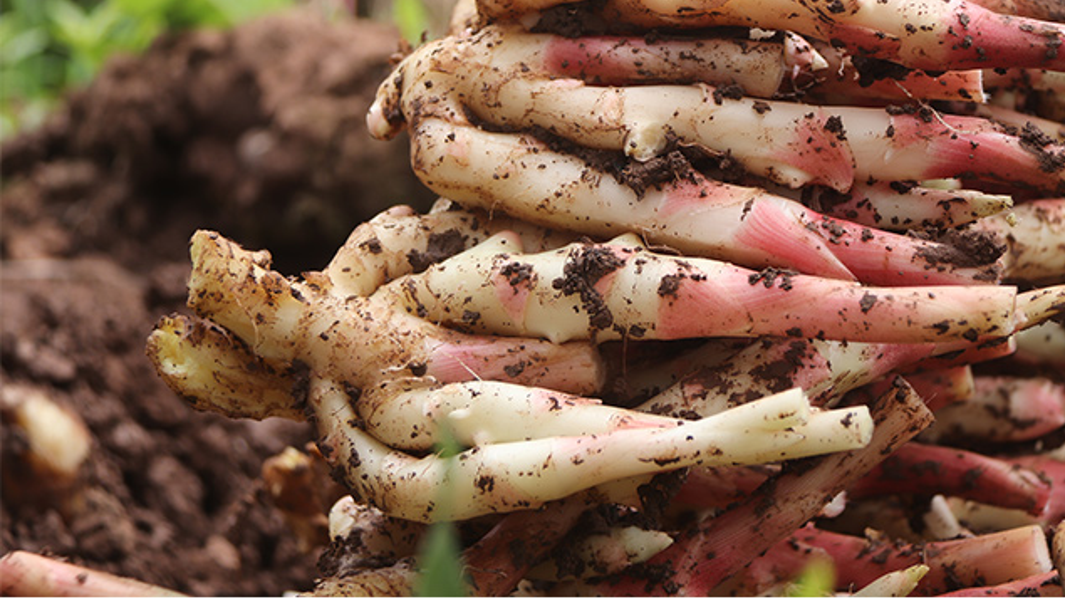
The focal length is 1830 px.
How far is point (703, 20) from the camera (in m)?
0.391
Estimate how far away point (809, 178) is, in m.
0.389
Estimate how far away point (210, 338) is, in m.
0.392
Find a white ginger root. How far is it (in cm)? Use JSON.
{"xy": [718, 125], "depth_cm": 39.0}
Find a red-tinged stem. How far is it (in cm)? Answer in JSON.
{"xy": [678, 213], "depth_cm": 38.5}
